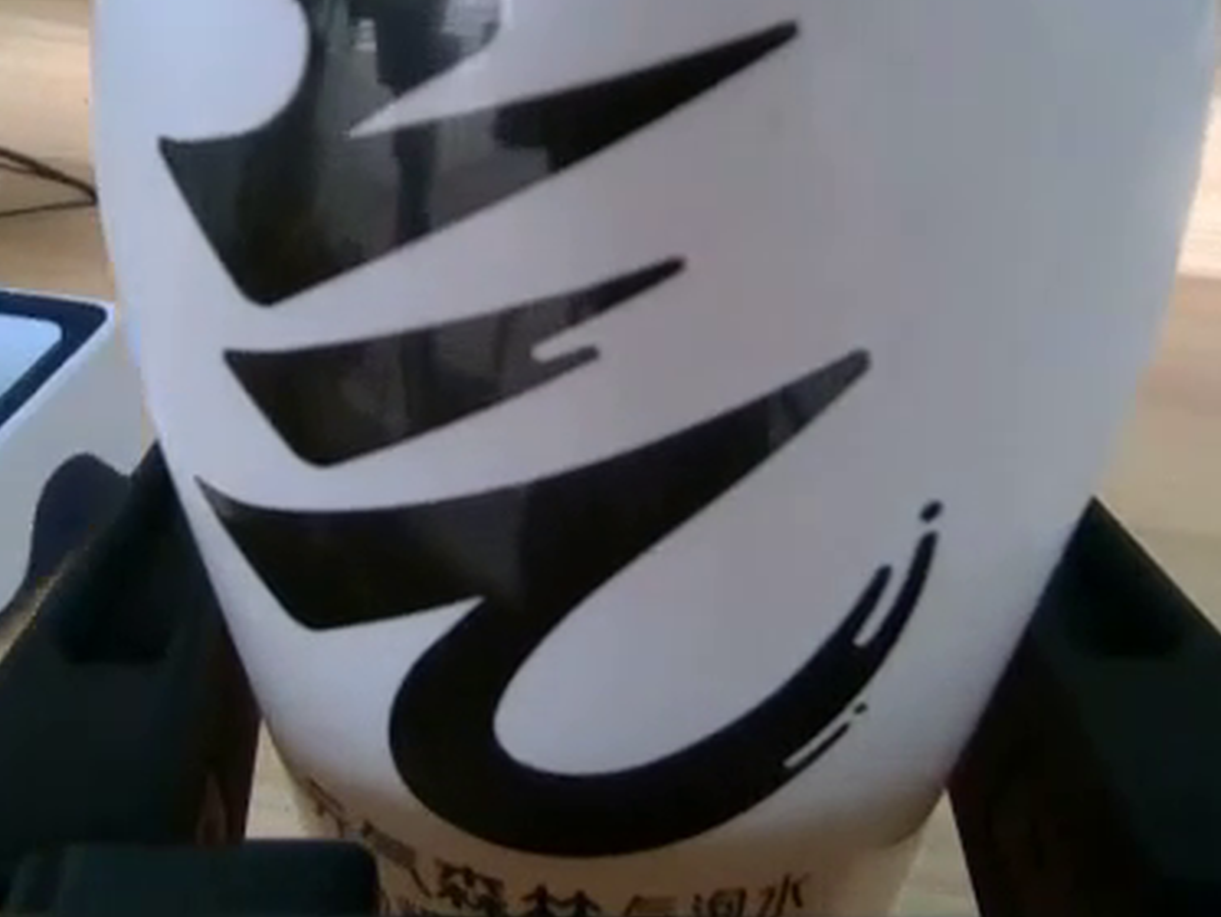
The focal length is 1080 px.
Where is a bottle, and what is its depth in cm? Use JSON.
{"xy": [643, 433], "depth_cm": 6.0}
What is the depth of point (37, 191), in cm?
66.5
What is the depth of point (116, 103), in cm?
6.5
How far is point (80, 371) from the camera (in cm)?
35.2
